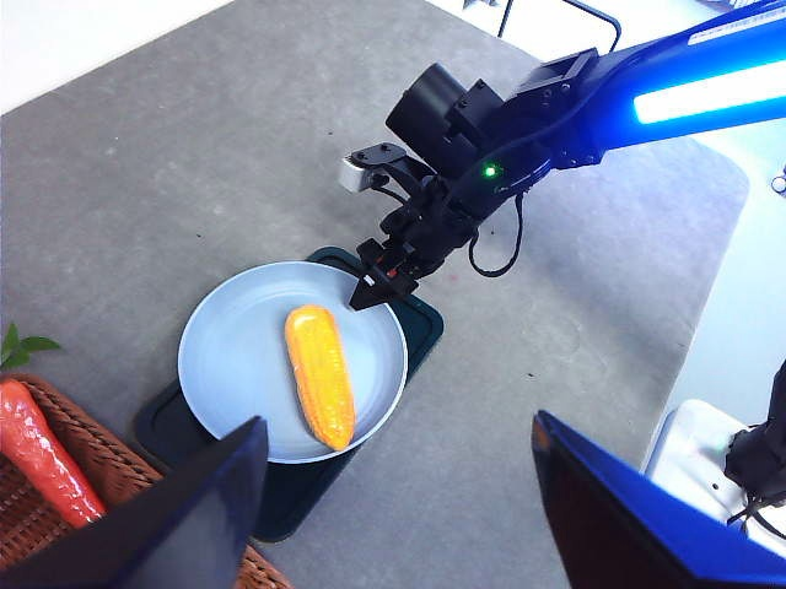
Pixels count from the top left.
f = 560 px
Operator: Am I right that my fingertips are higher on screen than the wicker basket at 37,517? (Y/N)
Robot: Y
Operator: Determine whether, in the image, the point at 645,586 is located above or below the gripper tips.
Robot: Below
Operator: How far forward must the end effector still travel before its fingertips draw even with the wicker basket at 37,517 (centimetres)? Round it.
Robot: 22 cm
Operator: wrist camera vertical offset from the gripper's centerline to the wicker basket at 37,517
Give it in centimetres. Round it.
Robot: 23 cm down
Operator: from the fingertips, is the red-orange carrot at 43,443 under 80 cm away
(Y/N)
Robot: Y
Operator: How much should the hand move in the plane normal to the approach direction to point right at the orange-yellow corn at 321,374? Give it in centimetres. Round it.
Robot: 7 cm left, 16 cm down
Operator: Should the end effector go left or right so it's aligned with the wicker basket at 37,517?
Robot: Left
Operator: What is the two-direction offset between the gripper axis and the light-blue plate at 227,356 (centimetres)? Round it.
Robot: 16 cm left, 17 cm down
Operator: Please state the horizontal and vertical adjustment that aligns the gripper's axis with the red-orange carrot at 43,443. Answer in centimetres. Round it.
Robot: 25 cm left, 17 cm down
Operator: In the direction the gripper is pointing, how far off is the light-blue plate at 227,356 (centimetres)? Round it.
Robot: 37 cm
